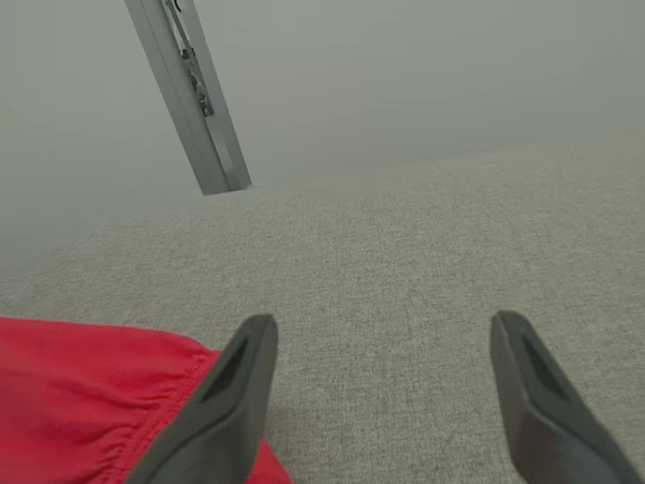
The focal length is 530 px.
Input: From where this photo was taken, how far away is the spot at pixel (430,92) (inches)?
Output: Somewhere near 25.9 inches.
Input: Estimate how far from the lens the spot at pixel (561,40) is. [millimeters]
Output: Looks like 607 millimeters.
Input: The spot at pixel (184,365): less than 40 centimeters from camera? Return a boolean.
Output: true
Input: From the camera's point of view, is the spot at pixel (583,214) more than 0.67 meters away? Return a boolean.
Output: false
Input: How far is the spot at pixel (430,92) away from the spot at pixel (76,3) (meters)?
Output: Estimated: 0.418 meters.
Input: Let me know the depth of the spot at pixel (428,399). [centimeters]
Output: Somewhere near 20.2 centimeters.
